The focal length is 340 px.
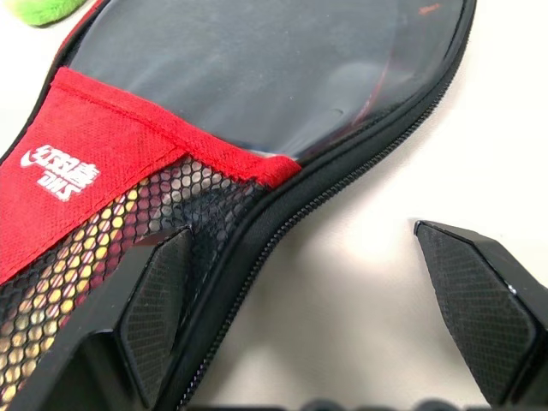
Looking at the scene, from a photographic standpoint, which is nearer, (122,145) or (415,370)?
(415,370)

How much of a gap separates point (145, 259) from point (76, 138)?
0.295ft

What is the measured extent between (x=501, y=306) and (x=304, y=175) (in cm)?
5.4

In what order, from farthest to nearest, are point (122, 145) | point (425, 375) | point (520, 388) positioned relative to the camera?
point (122, 145), point (425, 375), point (520, 388)

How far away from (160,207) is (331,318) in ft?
0.207

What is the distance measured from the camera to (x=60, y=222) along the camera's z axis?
0.380ft

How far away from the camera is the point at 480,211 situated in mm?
104

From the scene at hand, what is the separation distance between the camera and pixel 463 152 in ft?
0.373

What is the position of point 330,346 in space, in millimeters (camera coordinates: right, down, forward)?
(18, 42, 99)

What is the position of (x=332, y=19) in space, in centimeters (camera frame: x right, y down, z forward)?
(2.5, -7.2, 12.9)

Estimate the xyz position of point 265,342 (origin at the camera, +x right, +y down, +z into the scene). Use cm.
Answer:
(-0.1, 4.2, 10.2)

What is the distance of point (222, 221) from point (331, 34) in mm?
84

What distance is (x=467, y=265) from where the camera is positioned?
0.252 ft

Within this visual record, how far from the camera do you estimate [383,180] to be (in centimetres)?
11.6

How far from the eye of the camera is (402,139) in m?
0.107

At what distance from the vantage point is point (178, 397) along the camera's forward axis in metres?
0.084

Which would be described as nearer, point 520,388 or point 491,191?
point 520,388

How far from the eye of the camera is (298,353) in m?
0.100

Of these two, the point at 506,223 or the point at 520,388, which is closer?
the point at 520,388

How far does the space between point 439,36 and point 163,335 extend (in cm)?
12.4

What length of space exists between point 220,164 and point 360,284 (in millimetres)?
57

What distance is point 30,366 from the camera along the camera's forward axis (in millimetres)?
94

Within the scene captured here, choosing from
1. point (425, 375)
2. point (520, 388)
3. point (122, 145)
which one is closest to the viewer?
point (520, 388)
